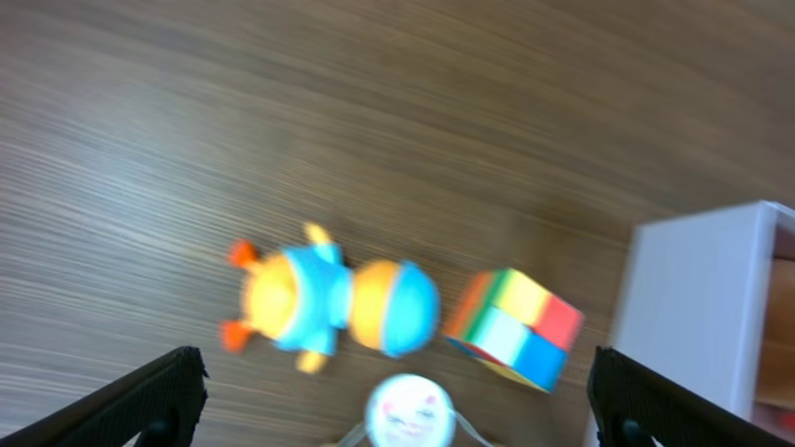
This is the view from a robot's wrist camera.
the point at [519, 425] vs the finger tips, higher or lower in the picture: Lower.
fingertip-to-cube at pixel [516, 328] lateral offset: 0.07 meters right.
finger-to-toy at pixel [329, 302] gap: 0.12 meters.
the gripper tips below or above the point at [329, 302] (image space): Below.
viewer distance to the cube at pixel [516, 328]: 0.22 meters.
